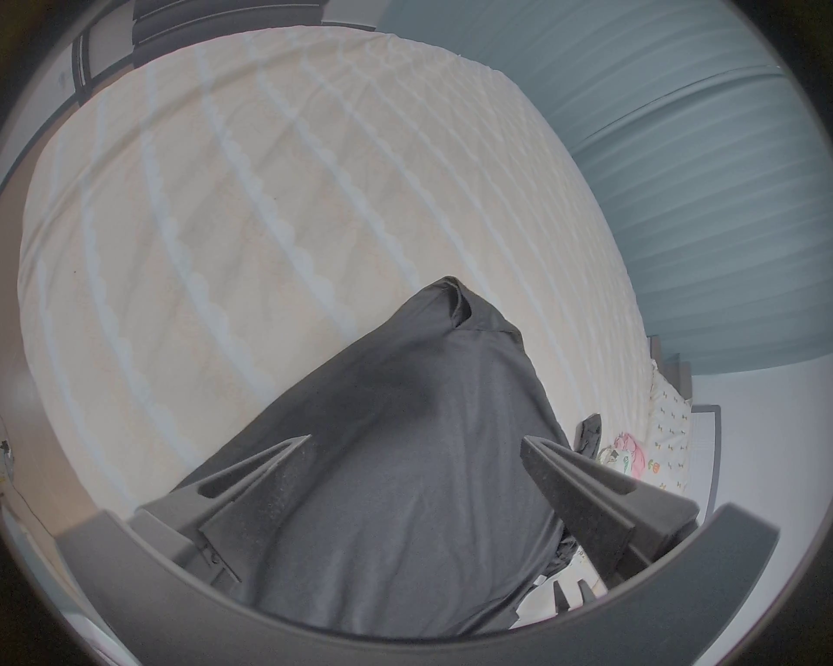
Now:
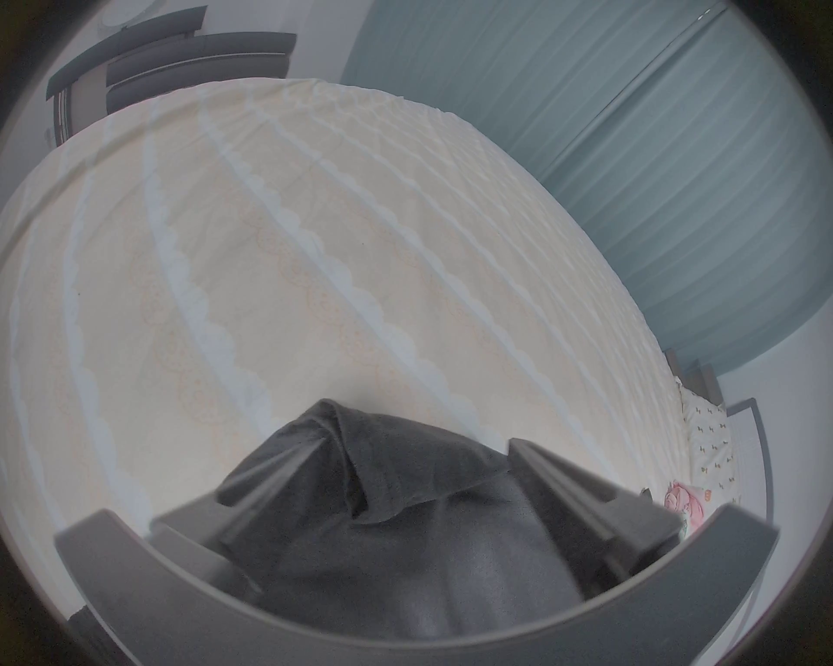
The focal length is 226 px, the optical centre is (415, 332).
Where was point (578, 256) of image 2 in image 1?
[585, 230]
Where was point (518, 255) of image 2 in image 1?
[536, 222]
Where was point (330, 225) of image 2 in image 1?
[435, 187]
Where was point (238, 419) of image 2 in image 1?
[406, 281]
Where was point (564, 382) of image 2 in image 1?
[549, 309]
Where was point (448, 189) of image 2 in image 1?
[497, 164]
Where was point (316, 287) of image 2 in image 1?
[434, 224]
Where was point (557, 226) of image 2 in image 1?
[574, 201]
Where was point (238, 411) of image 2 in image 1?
[406, 277]
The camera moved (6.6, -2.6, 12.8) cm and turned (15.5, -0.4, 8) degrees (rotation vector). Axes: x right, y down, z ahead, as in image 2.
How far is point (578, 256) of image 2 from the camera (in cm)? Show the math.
In image 1: (585, 230)
Lens distortion: too large to triangulate
Depth by eye ~ 43.7 cm
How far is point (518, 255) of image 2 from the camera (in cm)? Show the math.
In image 1: (536, 222)
Lens distortion: too large to triangulate
Depth by eye ~ 25.8 cm
